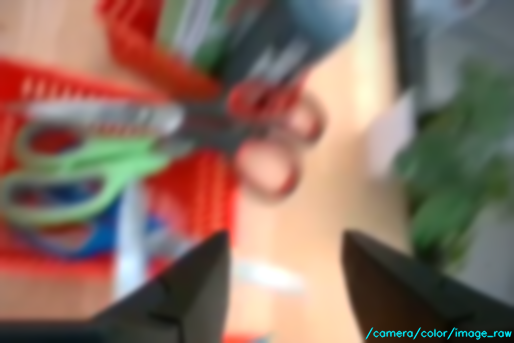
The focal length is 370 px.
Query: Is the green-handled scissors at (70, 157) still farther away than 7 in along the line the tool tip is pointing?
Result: No.
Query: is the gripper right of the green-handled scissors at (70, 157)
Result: Yes.
